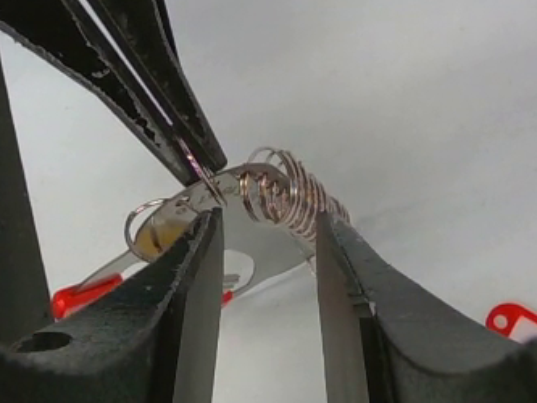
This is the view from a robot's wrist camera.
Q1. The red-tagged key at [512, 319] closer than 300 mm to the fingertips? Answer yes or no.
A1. Yes

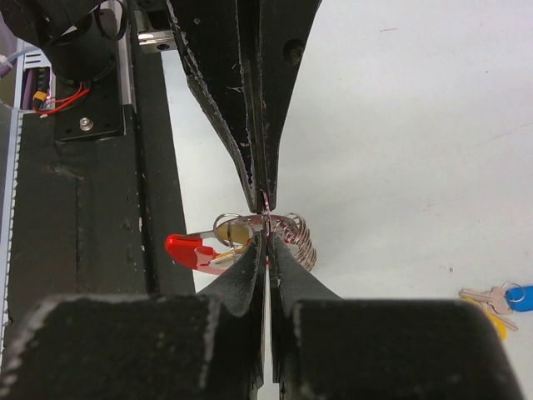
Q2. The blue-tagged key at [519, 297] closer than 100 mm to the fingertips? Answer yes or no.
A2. No

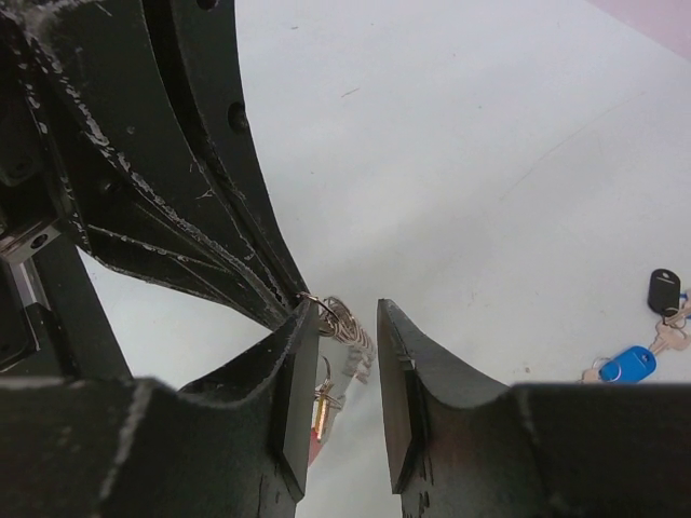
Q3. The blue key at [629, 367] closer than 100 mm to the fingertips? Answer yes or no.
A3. No

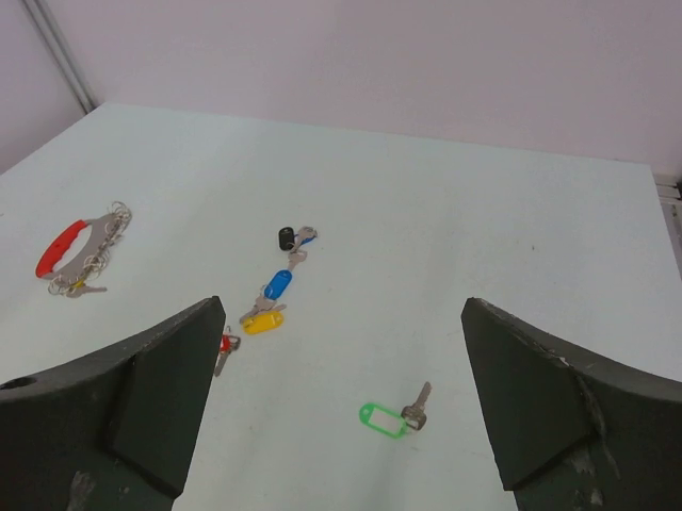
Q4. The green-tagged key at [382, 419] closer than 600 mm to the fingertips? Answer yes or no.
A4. Yes

